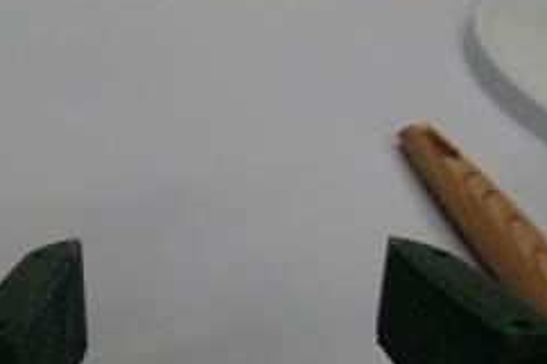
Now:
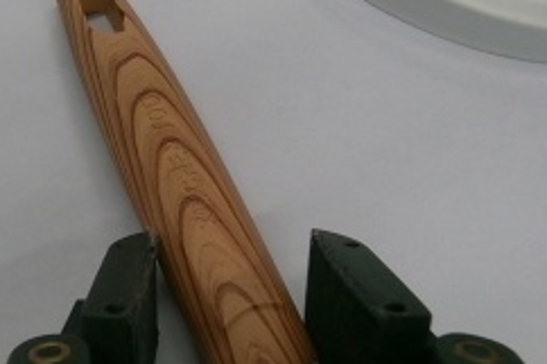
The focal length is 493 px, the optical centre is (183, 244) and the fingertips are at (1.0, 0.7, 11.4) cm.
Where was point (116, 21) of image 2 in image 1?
[452, 155]
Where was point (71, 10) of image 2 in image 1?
[420, 144]
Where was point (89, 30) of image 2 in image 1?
[439, 155]
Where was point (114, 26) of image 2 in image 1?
[452, 156]
